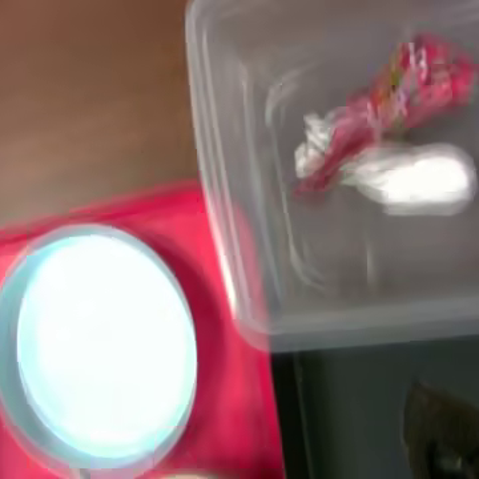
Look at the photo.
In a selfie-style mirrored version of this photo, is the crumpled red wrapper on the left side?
Yes.
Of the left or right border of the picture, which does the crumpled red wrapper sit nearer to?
Right.
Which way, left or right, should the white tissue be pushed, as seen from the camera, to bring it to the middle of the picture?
Left.
